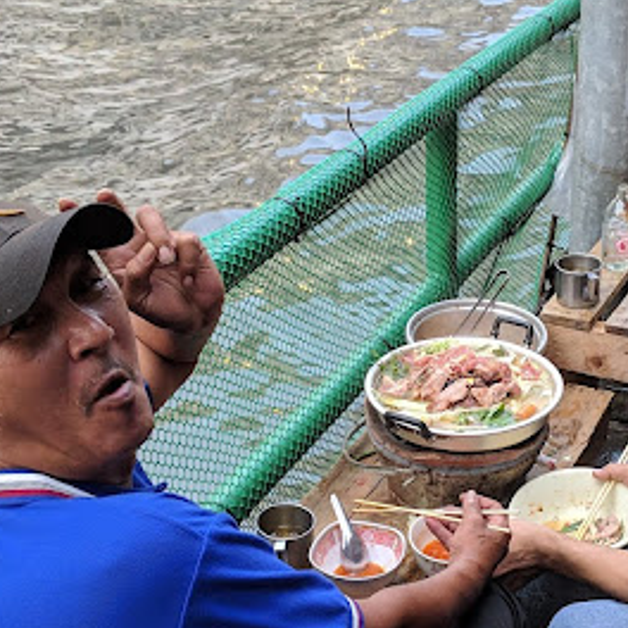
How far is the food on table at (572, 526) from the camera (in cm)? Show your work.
Opposite edges: (532, 518), (624, 533)
Actual size parallel to the image plane: about 24.6 cm
Apparent size = sqrt((624 - 532)^2 + (533 - 518)^2) = 93 px
Focal length: about 1170 px
Distance = focal length * actual size / apparent size = 1170 * 24.6 / 93 = 309.5 cm
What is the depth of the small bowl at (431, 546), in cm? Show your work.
Opposite edges: (423, 511), (433, 574)
Actual size parallel to the image plane: about 15.9 cm
Apparent size = sqrt((433 - 423)^2 + (574 - 511)^2) = 64 px
Distance = focal length * actual size / apparent size = 1170 * 15.9 / 64 = 290.7 cm
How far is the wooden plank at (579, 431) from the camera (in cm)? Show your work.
Opposite edges: (587, 385), (548, 469)
Actual size parallel to the image plane: about 29.6 cm
Apparent size = sqrt((587 - 548)^2 + (469 - 385)^2) = 93 px
Distance = focal length * actual size / apparent size = 1170 * 29.6 / 93 = 372.4 cm
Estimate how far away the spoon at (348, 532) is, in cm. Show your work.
Opposite edges: (335, 494), (351, 570)
Actual size parallel to the image plane: about 19.4 cm
Apparent size = sqrt((351 - 335)^2 + (570 - 494)^2) = 78 px
Distance = focal length * actual size / apparent size = 1170 * 19.4 / 78 = 291.0 cm
